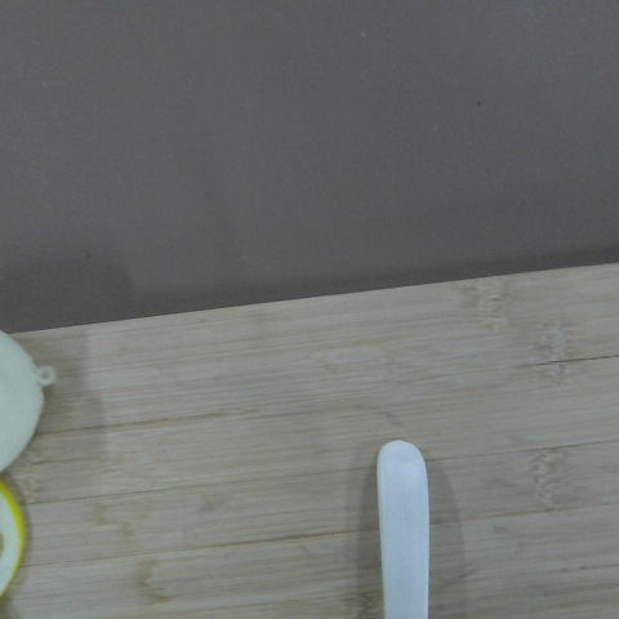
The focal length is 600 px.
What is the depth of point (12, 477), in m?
0.22
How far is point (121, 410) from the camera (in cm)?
22.0
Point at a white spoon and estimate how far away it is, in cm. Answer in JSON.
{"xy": [401, 467], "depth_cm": 20.6}
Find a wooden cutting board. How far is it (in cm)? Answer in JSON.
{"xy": [192, 480], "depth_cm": 21.9}
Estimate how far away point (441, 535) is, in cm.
21.7
